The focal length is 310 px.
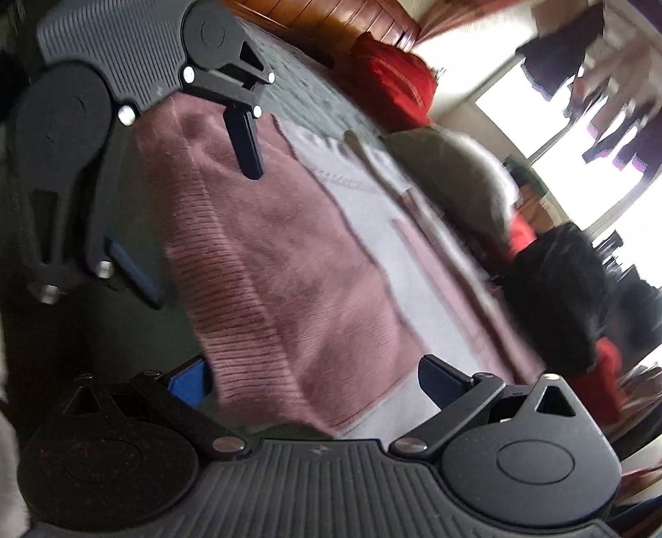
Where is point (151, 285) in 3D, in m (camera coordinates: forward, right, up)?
(0.134, -0.083, 0.000)

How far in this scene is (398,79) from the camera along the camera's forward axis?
1003 millimetres

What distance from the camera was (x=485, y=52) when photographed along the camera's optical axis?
1.72m

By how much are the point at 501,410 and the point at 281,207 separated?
18.9 cm

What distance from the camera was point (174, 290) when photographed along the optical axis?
14.9 centimetres

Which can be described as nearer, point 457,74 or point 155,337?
point 155,337

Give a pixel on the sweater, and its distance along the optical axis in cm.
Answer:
[281,269], 18.3 cm

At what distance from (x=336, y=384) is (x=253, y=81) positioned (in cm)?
18.3

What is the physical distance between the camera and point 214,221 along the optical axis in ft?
0.58

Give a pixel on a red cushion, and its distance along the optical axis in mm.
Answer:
(393, 86), 949 mm

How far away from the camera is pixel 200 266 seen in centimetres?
15.7

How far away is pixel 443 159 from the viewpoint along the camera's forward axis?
732 mm

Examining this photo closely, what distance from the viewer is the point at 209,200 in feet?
0.60

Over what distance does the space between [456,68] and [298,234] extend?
2.56 metres

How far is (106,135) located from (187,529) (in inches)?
4.90

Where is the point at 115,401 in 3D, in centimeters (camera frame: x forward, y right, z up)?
(7.3, -6.3, -3.5)

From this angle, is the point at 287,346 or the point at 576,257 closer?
the point at 287,346

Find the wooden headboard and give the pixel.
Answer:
[352, 16]

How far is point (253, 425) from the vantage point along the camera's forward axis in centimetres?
13.1

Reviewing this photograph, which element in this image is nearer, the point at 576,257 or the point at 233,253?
the point at 233,253
